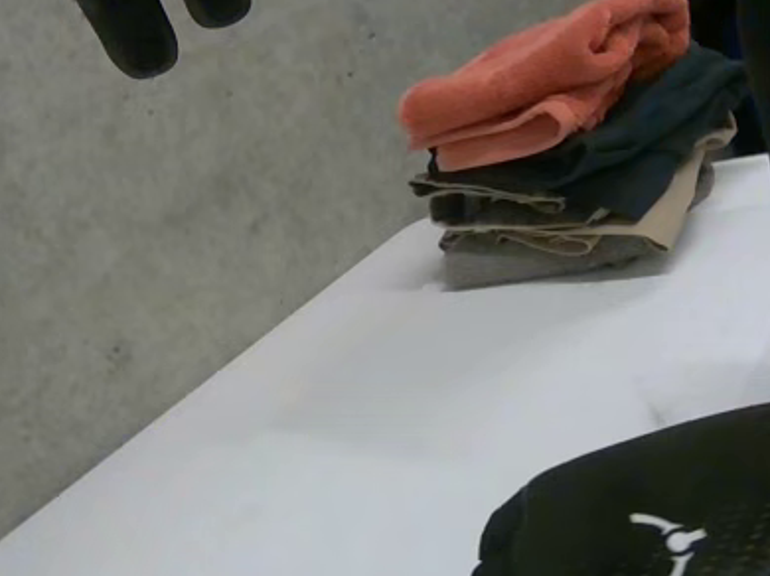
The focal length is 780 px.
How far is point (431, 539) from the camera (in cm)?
40.6
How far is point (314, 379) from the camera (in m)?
0.663
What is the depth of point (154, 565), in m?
0.487
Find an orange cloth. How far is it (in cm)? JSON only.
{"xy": [549, 79], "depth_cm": 56.9}
